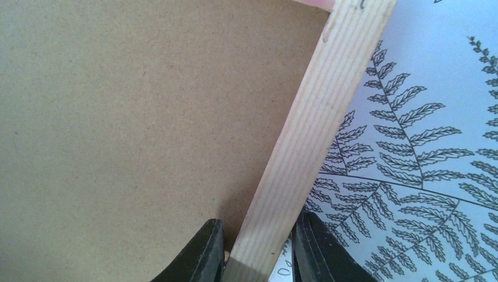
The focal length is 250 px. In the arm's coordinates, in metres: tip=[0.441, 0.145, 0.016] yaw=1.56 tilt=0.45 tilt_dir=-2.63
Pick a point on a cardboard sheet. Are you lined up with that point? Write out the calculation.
Cardboard sheet: at (149, 85)
Spot straight below the gripper: (255, 232)
Offset right in the picture ≈ -0.047 m
Offset up in the picture ≈ 0.058 m
Picture right, in the arm's axes = (cos(yaw), sin(yaw)) = (cos(1.56), sin(1.56)) = (0.011, 1.000)
Picture up, in the arm's axes = (-sin(yaw), cos(yaw)) = (-1.000, 0.011)
Move = offset right × picture right + offset up × picture up = -0.047 × (0.011, 1.000) + 0.058 × (-1.000, 0.011) = (-0.059, -0.046) m
New position = tip + move = (0.441, 0.145) + (-0.059, -0.046) = (0.382, 0.099) m
Length of the move = √((-0.059)² + (-0.046)²) = 0.075 m
Lined up (within 0.02 m)? 0.075 ≥ 0.02, so no
